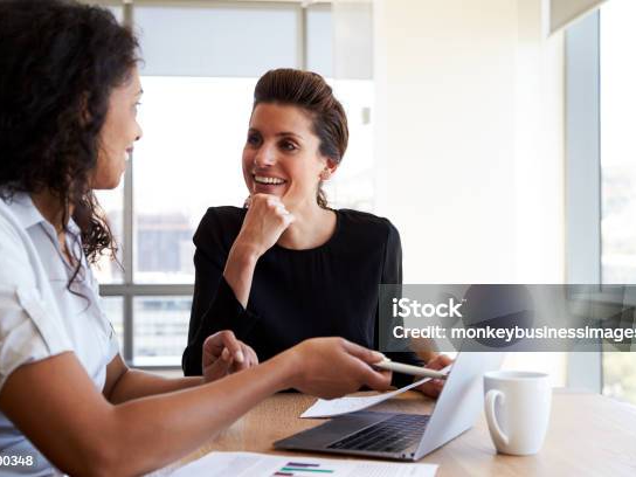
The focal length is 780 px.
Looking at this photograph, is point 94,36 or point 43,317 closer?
point 43,317

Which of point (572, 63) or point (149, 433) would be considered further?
point (572, 63)

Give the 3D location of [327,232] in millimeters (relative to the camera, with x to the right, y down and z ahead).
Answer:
(25, -16, 1996)

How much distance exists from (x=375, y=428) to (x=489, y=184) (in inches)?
120

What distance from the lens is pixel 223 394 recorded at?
914 mm

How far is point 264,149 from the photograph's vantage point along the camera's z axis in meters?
1.92

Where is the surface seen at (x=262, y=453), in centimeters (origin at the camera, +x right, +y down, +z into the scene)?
(-8, 29, 105)

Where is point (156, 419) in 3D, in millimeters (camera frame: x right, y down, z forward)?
(-179, 199, 860)

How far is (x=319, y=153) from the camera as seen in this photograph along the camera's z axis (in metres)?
2.00

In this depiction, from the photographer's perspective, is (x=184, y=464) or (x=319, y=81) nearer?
(x=184, y=464)

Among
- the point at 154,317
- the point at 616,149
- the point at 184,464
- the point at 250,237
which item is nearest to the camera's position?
the point at 184,464

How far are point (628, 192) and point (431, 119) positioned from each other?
1062 millimetres

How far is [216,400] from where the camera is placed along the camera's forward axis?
0.91 m

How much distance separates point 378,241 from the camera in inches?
78.6

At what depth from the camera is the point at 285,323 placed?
181 centimetres

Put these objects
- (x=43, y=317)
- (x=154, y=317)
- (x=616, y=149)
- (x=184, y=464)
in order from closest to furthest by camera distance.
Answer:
1. (x=43, y=317)
2. (x=184, y=464)
3. (x=616, y=149)
4. (x=154, y=317)

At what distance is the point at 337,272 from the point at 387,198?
2.21 meters

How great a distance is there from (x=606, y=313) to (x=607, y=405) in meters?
2.44

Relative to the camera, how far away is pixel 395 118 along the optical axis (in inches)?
161

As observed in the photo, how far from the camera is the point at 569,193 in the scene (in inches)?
157

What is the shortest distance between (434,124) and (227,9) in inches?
60.6

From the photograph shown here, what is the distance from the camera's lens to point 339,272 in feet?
6.29

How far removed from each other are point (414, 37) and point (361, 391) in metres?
2.88
